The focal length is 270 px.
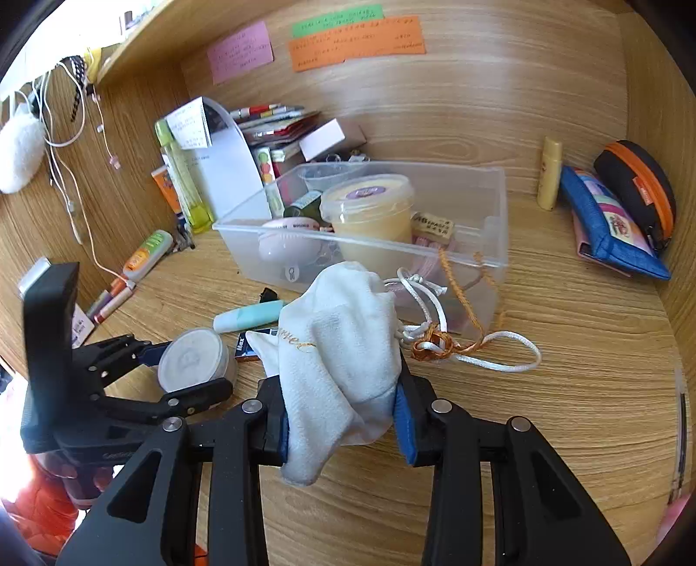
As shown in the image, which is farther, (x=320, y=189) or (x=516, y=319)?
(x=320, y=189)

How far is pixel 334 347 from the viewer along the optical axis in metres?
0.10

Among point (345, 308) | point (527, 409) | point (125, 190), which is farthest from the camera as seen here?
point (125, 190)

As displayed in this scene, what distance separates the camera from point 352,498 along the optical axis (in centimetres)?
11.9

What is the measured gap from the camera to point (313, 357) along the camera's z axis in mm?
89

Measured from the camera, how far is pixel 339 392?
0.09m

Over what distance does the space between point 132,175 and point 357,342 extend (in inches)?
20.01

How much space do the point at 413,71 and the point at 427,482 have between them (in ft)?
1.46

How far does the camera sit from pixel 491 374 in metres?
0.16

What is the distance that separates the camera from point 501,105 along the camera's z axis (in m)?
0.26

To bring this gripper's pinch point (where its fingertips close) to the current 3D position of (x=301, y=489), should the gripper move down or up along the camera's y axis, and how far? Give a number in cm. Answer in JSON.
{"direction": "down", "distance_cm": 8.3}

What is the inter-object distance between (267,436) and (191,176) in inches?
18.79

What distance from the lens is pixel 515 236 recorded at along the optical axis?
0.26m

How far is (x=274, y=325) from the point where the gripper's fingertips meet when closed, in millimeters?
119

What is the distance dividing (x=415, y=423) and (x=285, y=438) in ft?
0.13

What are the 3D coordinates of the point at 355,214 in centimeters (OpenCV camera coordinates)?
(0.7, -4.6, 16.2)

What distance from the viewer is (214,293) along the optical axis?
0.28m

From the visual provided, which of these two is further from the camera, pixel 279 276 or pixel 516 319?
pixel 279 276

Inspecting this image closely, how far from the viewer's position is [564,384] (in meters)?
0.13

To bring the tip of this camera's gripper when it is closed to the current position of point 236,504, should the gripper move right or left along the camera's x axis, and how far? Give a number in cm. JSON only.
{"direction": "left", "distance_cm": 2.4}

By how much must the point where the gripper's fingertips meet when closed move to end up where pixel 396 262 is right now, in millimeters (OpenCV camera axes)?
(32, -53, 34)

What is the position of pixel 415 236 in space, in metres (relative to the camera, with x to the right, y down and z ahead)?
(0.065, -0.048, 0.235)

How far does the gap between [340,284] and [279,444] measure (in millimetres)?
76

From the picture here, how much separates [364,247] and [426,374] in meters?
0.10

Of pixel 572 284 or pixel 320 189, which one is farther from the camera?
pixel 320 189

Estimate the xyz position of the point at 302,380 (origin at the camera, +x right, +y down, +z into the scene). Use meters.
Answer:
(-0.013, 0.030, 0.083)

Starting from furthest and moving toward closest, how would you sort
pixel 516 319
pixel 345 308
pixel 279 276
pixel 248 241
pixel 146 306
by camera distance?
pixel 146 306
pixel 279 276
pixel 248 241
pixel 516 319
pixel 345 308
